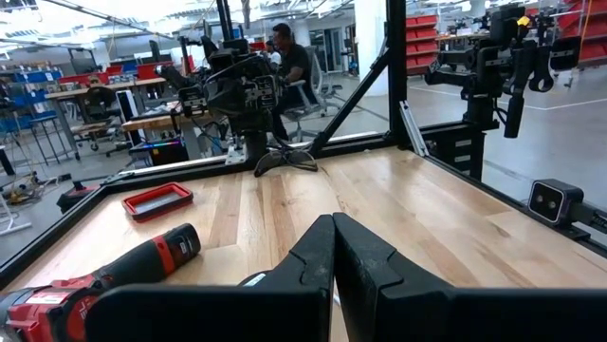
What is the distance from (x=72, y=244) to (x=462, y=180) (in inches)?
27.37

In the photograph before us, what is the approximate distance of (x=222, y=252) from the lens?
1.439 feet

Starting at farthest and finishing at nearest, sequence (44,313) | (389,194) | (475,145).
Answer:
1. (475,145)
2. (389,194)
3. (44,313)

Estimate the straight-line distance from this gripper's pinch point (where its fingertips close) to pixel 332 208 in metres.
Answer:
0.417

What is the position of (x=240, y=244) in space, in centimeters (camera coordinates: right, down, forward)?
(-9.5, 10.4, 45.2)

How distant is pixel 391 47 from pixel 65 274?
75.1cm

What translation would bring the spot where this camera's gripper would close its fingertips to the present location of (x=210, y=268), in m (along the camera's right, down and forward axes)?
(-0.136, 0.106, 0.296)

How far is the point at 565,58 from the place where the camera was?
0.636m

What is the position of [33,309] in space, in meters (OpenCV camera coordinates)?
(-0.254, 0.127, 0.284)

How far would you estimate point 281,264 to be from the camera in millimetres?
67

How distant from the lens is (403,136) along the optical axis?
781mm

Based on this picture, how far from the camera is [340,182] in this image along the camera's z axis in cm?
62.1

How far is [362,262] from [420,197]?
48.6 cm

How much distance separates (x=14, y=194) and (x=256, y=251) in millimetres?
3941

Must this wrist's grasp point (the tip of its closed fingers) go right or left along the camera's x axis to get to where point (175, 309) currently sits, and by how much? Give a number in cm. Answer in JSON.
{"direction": "left", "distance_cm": 2.5}

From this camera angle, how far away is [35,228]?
8.353ft

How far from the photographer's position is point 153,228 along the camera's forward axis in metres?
0.533

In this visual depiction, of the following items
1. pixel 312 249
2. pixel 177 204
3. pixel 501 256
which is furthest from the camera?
pixel 177 204

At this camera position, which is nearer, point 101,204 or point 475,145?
point 101,204

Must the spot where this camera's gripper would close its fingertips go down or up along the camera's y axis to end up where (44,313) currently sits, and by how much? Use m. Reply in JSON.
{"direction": "down", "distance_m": 0.106}

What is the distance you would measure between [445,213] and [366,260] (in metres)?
0.441

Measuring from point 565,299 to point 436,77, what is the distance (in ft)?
3.119

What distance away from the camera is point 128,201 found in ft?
2.058

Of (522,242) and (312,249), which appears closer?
(312,249)

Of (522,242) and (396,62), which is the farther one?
(396,62)

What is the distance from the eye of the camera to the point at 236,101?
56.2 centimetres

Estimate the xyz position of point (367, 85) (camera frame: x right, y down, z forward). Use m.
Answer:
(0.151, -0.214, 0.744)
